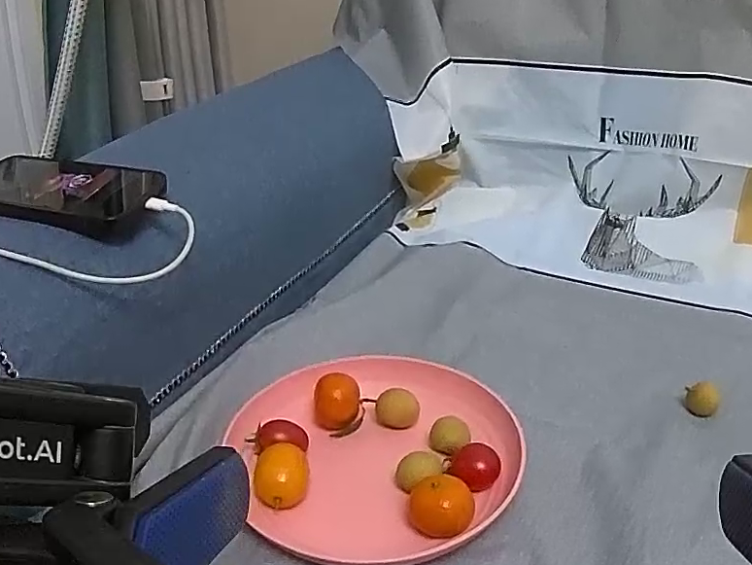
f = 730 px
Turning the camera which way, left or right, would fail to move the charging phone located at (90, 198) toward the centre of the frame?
right

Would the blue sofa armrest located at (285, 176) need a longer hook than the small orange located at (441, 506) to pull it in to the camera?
yes

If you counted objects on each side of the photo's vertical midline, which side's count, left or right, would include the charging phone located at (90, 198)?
left

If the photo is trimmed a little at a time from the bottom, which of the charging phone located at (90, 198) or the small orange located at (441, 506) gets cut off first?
the small orange

